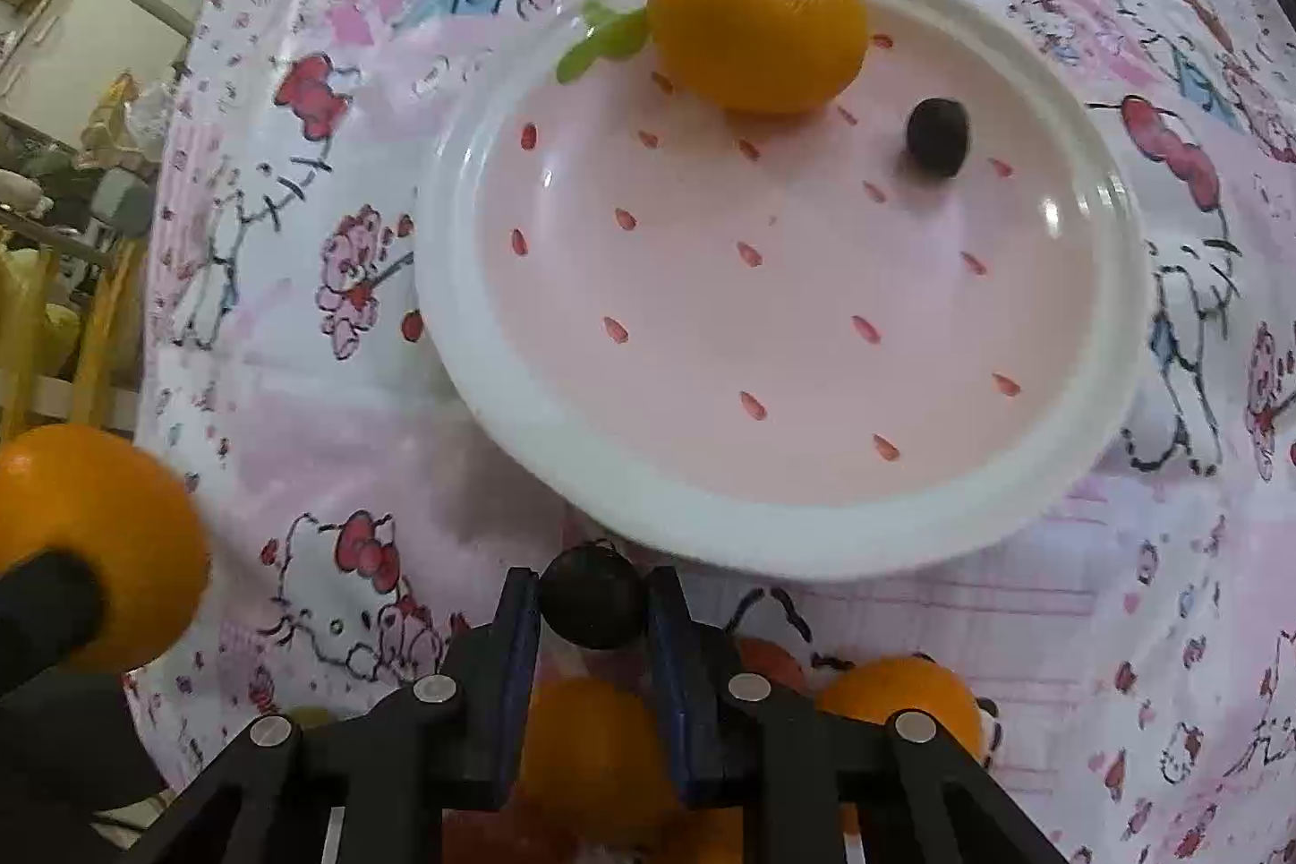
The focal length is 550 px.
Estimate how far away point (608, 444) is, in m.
0.12
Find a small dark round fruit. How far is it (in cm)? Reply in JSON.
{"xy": [592, 598], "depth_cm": 11.6}
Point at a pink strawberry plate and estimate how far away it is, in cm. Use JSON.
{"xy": [780, 526], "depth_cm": 10.0}
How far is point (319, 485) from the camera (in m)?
0.16
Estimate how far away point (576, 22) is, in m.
0.14
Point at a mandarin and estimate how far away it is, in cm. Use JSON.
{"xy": [760, 18], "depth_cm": 10.3}
